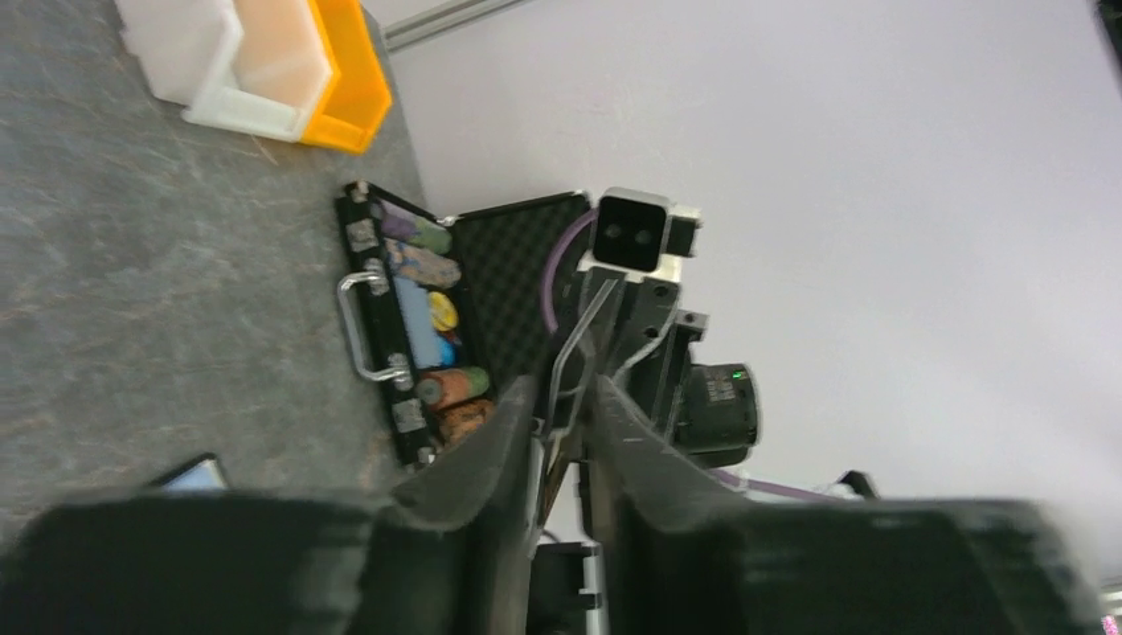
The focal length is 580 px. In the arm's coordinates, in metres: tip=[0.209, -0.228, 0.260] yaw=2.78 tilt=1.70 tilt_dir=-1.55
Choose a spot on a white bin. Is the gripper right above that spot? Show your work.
White bin: at (232, 33)
Going straight down, the gripper lands: left of the picture
Gap right in the picture: about -0.146 m (as if seen from straight overhead; perspective puts the point's pixel right of the landing spot)
Gap up in the picture: about 0.273 m
Picture right, in the arm's axes = (cos(yaw), sin(yaw)) = (cos(2.78), sin(2.78)) = (-0.935, 0.354)
Picture up, in the arm's axes = (-sin(yaw), cos(yaw)) = (-0.354, -0.935)
Move = gap right * picture right + gap up * picture up = -0.146 * (-0.935, 0.354) + 0.273 * (-0.354, -0.935) = (0.040, -0.307) m
Target = tip + move = (0.209, -0.228) + (0.040, -0.307) = (0.249, -0.535) m
Length of the move = sqrt(0.040^2 + (-0.307)^2) = 0.310 m
Lined up (within 0.02 m)? 0.310 >= 0.02, so no
